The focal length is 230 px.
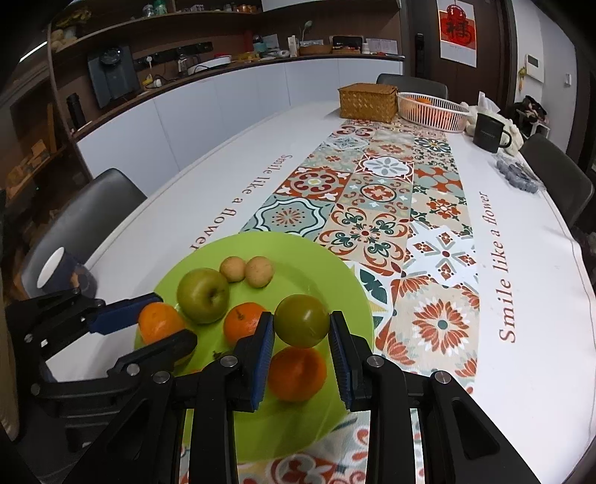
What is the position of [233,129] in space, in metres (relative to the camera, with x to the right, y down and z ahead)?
(-0.401, -0.746, 1.164)

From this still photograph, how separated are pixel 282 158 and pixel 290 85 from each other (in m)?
1.563

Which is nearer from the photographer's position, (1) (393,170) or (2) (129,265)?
(2) (129,265)

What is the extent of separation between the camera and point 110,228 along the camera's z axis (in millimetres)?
369

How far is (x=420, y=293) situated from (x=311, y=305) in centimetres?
14.0

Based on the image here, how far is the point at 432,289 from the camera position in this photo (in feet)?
0.652

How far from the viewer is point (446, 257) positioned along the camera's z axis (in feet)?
0.728

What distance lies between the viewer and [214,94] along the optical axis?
942 mm

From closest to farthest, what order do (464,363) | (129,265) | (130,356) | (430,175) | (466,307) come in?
(130,356) < (464,363) < (466,307) < (129,265) < (430,175)

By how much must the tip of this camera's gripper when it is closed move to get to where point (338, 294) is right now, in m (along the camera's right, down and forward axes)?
(0.030, -0.004, 0.061)

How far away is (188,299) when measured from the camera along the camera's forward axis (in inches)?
6.72

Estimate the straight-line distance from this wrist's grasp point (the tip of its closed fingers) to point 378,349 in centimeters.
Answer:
8.4

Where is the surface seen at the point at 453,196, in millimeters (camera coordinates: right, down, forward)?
(240, -95, 295)

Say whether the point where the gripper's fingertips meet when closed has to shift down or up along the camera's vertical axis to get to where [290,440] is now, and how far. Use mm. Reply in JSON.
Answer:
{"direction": "down", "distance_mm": 84}

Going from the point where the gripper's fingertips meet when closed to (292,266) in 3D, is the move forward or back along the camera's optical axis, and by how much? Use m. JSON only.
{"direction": "forward", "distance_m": 0.092}

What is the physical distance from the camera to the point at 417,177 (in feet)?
1.095

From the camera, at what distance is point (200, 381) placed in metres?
0.065

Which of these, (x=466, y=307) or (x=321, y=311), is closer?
(x=321, y=311)

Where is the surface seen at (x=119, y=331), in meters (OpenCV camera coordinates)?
(-0.218, 0.090, 0.201)

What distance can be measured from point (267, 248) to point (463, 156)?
1.613ft

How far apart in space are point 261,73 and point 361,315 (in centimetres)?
165.0

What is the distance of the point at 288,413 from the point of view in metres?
0.132

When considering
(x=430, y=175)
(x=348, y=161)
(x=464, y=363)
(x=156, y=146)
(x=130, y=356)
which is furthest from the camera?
(x=156, y=146)

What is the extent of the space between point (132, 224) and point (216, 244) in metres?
0.263

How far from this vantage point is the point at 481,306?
0.175 m

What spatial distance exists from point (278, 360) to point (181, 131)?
1.139 meters

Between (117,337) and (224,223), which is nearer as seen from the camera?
(117,337)
